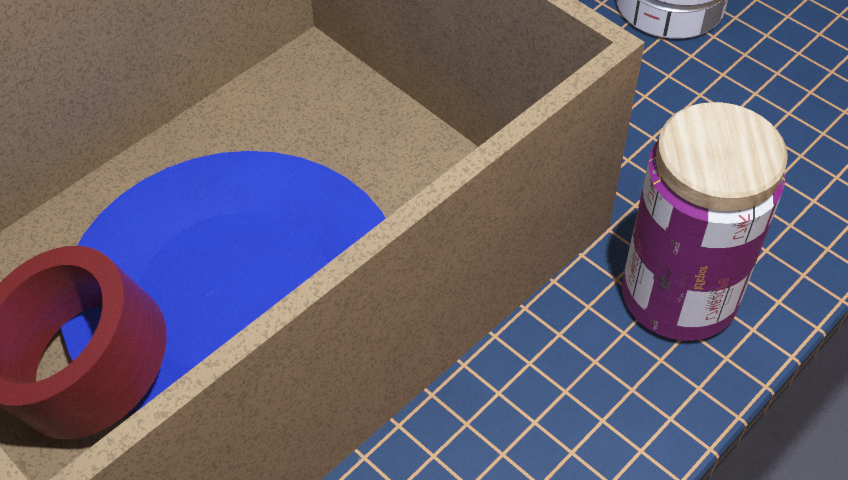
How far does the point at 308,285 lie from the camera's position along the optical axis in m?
0.535

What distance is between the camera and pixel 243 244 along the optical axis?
2.470 feet

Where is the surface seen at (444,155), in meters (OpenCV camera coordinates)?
(0.014, -0.060, 0.802)

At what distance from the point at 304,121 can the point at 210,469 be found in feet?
1.102

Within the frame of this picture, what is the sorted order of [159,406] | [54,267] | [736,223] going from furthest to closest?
1. [54,267]
2. [736,223]
3. [159,406]

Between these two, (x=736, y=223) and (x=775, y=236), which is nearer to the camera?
(x=736, y=223)

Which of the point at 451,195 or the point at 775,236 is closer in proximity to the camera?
the point at 451,195

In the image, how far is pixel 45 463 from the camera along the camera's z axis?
66.5cm

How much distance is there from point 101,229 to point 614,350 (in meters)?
0.343

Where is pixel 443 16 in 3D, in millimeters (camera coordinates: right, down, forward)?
(13, -146, 740)

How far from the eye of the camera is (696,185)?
1.964ft

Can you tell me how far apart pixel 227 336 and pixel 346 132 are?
0.186m

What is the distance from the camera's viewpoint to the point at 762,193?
0.599 m

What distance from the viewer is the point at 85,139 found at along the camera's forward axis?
77.5 centimetres

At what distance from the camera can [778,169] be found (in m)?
0.604

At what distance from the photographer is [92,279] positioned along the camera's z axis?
0.672 m

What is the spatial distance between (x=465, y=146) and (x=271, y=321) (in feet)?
1.041

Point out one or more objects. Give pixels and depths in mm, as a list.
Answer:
- jar (702, 219): 609 mm
